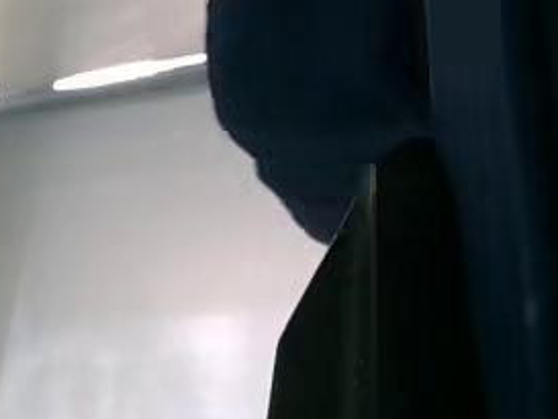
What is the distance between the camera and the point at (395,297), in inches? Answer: Approximately 2.7in.
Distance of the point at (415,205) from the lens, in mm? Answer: 77mm.
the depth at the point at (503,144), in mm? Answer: The depth is 62mm.
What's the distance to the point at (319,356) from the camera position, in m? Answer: Maybe 0.069m.
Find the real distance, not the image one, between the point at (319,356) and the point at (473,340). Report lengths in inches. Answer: Roughly 0.5in in a straight line.
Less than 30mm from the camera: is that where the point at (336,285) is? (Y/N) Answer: N
